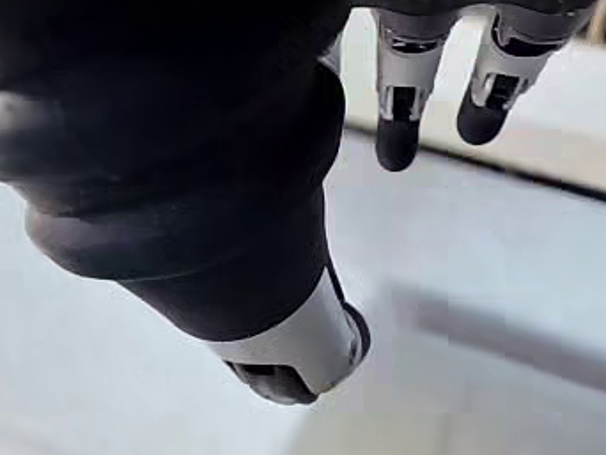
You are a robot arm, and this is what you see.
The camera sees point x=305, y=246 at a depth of 0.075 meters.
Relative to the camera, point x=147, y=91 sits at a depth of 0.052 meters.
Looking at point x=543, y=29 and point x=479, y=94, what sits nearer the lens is point x=543, y=29.
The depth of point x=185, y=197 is 0.057 meters.
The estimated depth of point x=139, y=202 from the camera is 0.057 meters.
